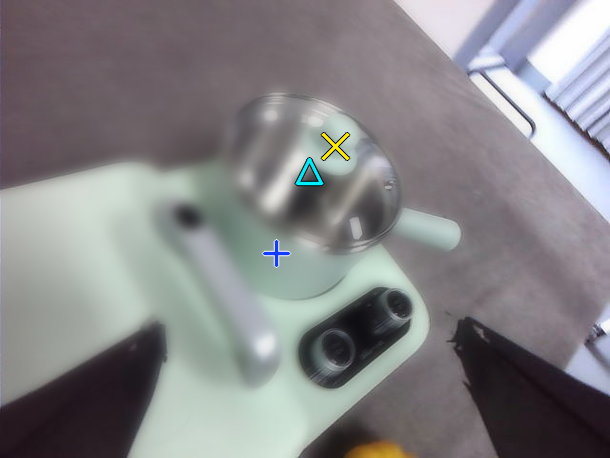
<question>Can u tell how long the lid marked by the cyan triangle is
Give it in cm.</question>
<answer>15.2</answer>
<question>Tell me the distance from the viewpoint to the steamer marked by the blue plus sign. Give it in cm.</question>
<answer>31.9</answer>
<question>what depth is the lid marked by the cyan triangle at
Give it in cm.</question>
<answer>33.1</answer>
